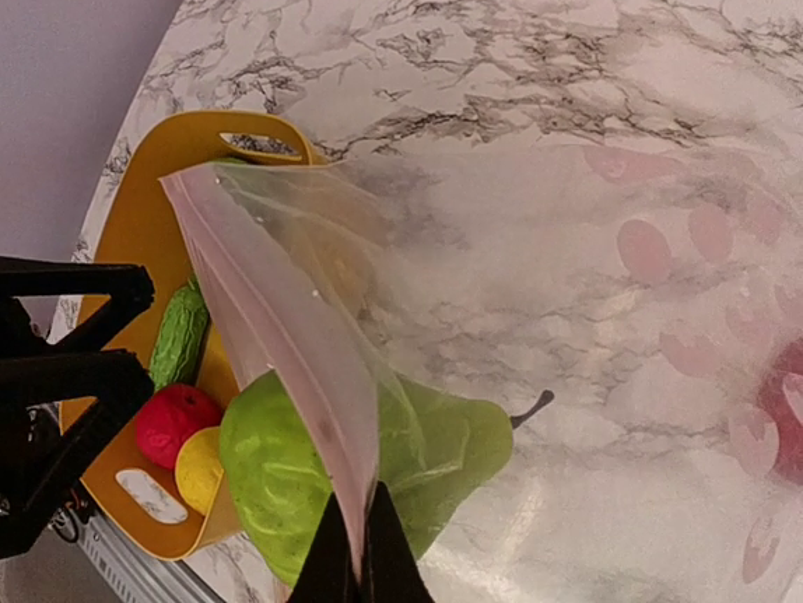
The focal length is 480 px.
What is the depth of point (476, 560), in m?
0.275
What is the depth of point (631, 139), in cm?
28.2
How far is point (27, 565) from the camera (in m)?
0.580
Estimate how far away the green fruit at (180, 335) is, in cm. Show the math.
Physical size ≈ 4.1 cm
Endpoints: (160, 330), (204, 341)
Size in the image = √((204 - 160)² + (341 - 330)²) = 45 px
Distance = focal length · physical size / size in the image = 480 · 4.1 / 45 = 43.7 cm
